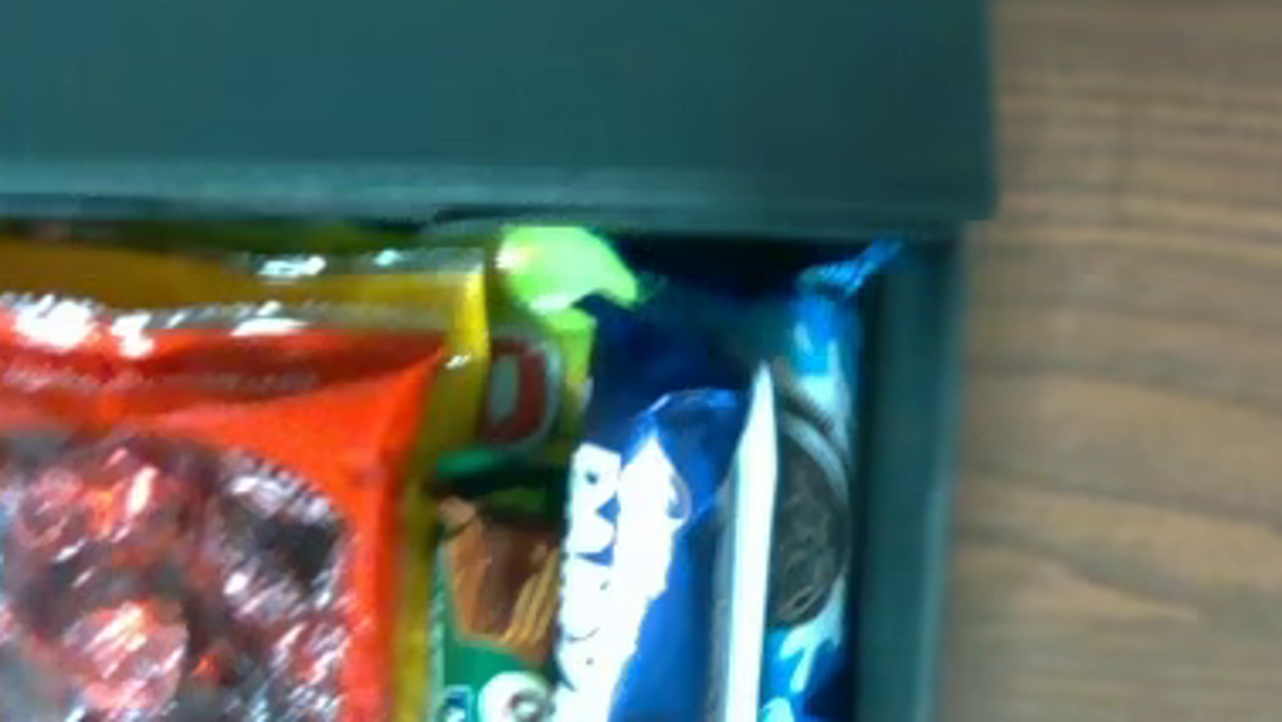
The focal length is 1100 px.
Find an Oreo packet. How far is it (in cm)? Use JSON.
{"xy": [673, 462], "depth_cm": 18.3}
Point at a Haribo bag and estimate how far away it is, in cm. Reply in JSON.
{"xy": [79, 486], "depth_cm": 17.3}
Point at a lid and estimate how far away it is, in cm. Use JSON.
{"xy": [418, 28], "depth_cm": 15.7}
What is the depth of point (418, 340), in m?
0.186
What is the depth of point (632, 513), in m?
0.183
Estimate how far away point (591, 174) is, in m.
0.151
